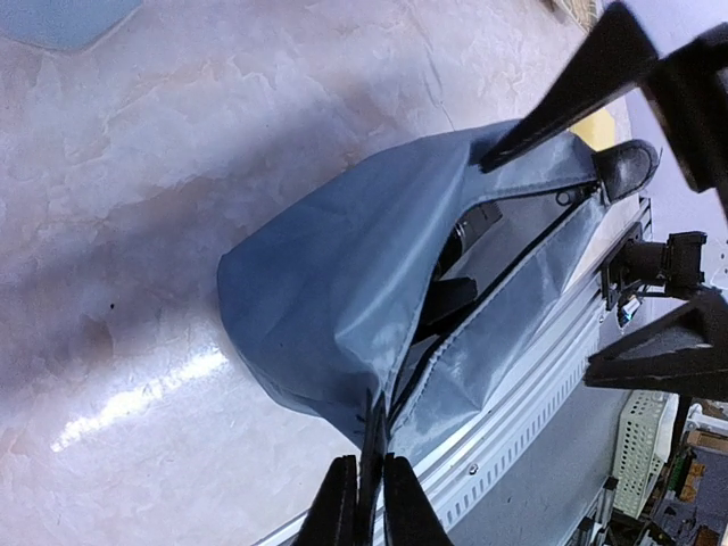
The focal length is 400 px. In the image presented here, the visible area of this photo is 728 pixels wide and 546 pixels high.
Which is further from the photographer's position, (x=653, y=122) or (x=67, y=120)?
(x=653, y=122)

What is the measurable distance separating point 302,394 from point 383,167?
93 millimetres

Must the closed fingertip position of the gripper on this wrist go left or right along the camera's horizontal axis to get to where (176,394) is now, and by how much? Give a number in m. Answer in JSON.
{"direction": "left", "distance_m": 0.085}

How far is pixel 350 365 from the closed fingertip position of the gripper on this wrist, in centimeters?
2.9

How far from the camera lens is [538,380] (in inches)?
14.07

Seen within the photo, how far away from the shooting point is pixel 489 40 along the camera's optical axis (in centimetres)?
27.5

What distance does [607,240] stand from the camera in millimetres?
461

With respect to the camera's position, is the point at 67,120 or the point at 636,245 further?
the point at 636,245

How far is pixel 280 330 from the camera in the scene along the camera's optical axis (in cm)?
12.2

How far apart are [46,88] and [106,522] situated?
193 mm

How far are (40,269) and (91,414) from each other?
0.064 m

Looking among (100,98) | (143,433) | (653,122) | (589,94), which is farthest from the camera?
(653,122)

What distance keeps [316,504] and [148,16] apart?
0.621ft

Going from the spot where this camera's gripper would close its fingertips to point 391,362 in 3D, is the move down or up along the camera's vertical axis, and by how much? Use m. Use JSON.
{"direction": "up", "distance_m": 0.028}

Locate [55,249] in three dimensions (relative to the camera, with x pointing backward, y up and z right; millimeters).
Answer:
(-124, 9, -120)

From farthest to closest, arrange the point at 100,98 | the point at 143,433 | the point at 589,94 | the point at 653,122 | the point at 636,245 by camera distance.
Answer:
1. the point at 653,122
2. the point at 636,245
3. the point at 143,433
4. the point at 100,98
5. the point at 589,94

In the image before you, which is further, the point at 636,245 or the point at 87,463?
the point at 636,245

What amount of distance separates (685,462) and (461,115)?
4076mm

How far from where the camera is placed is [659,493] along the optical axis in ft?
8.049

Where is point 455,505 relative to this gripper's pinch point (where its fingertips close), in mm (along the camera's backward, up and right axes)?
(-201, -145, 75)

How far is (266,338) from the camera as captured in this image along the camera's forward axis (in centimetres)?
12.6

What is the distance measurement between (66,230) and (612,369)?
21.6 cm

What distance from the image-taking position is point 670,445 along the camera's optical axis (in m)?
0.626

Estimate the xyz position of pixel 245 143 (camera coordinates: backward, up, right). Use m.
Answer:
(-0.170, 0.059, -0.054)

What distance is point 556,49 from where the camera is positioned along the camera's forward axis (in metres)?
0.351

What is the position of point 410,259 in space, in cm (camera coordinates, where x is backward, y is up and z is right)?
(-12.0, 0.4, 1.3)

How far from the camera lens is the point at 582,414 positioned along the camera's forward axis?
0.458 m
